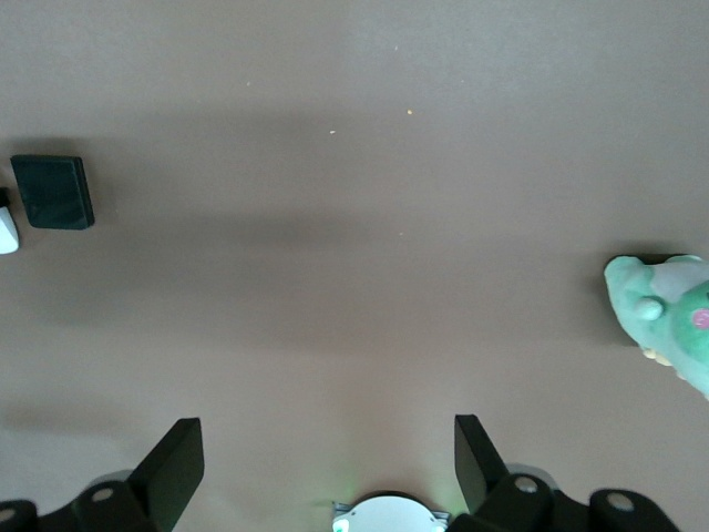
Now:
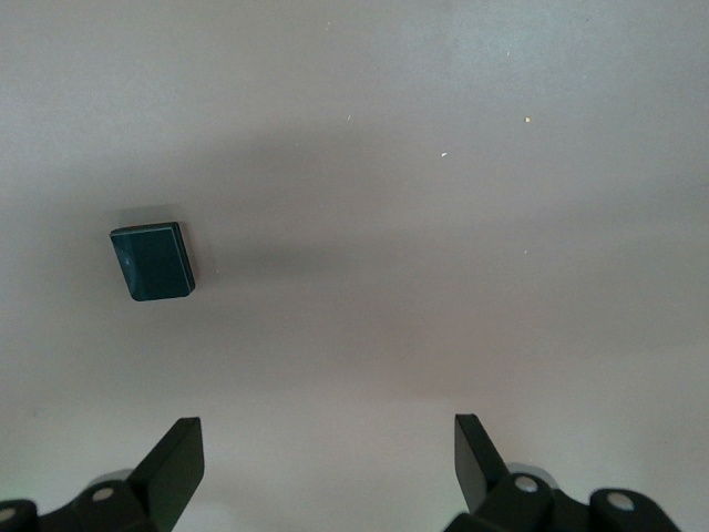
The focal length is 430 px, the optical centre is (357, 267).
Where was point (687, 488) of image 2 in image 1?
[528, 467]
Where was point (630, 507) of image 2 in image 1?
on the gripper
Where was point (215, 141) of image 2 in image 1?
[121, 85]
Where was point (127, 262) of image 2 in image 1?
[27, 188]
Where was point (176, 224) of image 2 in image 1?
[79, 159]
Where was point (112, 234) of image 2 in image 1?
[13, 159]
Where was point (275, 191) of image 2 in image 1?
[175, 142]
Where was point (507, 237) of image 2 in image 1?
[385, 218]
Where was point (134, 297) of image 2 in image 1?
[32, 223]
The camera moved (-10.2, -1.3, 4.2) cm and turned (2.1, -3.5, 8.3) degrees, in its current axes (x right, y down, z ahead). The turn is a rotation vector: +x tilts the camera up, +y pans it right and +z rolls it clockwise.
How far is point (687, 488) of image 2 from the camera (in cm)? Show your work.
In image 1: (528, 467)
Lens distortion: small
Without the rotation = (528, 467) rotated by (-2.1, 3.5, -8.3) degrees = (592, 462)
Disparity in x = 592 − 687 = -95 px
Pixels from centre = 592 − 357 = 235 px
Depth = (focal length × move right − pixels from centre × move ahead) / disparity = (430 × (-10.2) − 235 × 4.2) / (-95) = (-4386 − 987) / (-95) = -5373 / (-95) = 56.6 cm
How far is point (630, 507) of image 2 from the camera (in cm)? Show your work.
In image 1: it moves with the camera, so can't triangulate
Depth by eye ≈ 9.2 cm
